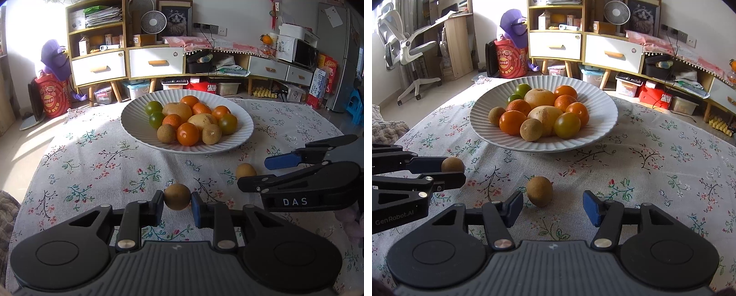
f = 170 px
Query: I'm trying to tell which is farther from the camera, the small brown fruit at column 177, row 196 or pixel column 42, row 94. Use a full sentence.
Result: Of the two, the small brown fruit at column 177, row 196 and pixel column 42, row 94, the farther is pixel column 42, row 94.
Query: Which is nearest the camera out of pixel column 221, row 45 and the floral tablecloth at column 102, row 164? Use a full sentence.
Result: When pixel column 221, row 45 and the floral tablecloth at column 102, row 164 are compared by distance to the camera, the closer is the floral tablecloth at column 102, row 164.
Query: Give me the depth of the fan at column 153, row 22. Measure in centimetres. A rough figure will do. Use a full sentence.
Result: Looking through the camera, the fan at column 153, row 22 is about 87cm away.
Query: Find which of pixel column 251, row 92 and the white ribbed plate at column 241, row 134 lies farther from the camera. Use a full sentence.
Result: Comparing pixel column 251, row 92 with the white ribbed plate at column 241, row 134, the object at greater depth is pixel column 251, row 92.
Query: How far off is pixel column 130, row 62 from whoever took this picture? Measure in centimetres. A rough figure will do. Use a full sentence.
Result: The range from the camera to pixel column 130, row 62 is 93cm.
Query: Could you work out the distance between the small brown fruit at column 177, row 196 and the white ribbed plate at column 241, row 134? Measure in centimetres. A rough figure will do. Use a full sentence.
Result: Measured in 3D, the distance from the small brown fruit at column 177, row 196 to the white ribbed plate at column 241, row 134 is 14cm.
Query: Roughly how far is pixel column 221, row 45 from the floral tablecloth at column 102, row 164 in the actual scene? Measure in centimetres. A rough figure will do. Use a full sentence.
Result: The actual distance between pixel column 221, row 45 and the floral tablecloth at column 102, row 164 is close to 118cm.
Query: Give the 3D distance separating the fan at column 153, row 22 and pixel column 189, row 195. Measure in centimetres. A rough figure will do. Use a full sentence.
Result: Taking depth into account, the fan at column 153, row 22 and pixel column 189, row 195 are 119cm apart.
